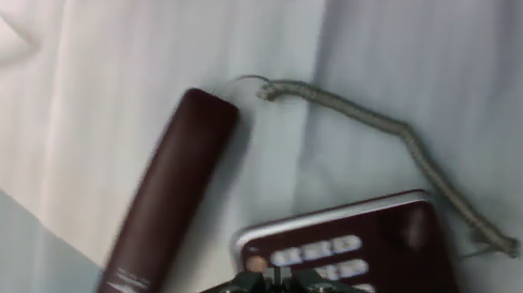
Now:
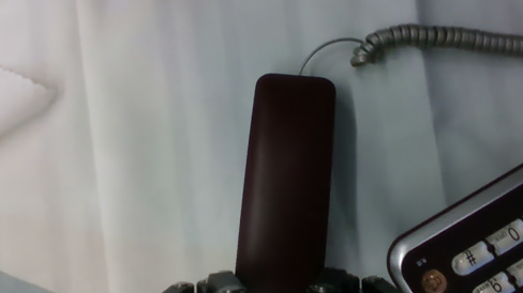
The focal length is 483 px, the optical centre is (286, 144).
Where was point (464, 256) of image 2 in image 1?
[282, 253]
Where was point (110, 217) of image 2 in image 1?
[53, 150]
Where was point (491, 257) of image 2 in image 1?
[299, 259]
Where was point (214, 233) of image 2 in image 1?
[124, 184]
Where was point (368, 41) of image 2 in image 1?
[271, 85]
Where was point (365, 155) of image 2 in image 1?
[247, 163]
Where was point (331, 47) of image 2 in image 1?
[247, 80]
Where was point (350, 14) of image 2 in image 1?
[270, 58]
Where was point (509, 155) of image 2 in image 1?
[346, 194]
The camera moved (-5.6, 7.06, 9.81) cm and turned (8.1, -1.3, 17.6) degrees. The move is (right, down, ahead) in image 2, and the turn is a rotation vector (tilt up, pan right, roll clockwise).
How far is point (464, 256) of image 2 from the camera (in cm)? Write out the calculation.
In image 1: (282, 253)
Lens distortion: small
With the camera's turn undone = (282, 253) rotated by (-8.1, 1.3, -17.6) degrees = (338, 321)
Shift in x = 338 - 464 = -126 px
Pixels from centre = 338 - 286 = 52 px
Depth = (focal length * move right - pixels from centre * move ahead) / shift = (483 * (-5.6) - 52 * 9.81) / (-126) = (-2704.8 - 510.12) / (-126) = -3214.92 / (-126) = 25.5 cm
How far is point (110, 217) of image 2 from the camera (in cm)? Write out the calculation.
In image 1: (53, 150)
Lens distortion: small
With the camera's turn undone = (53, 150) rotated by (-8.1, 1.3, -17.6) degrees = (85, 287)
Shift in y = 287 - 217 = 70 px
Pixels from centre = 287 - 144 = 143 px
Depth = (focal length * move down - pixels from centre * move ahead) / shift = (483 * 7.06 - 143 * 9.81) / 70 = (3409.98 - 1402.83) / 70 = 2007.15 / 70 = 28.7 cm
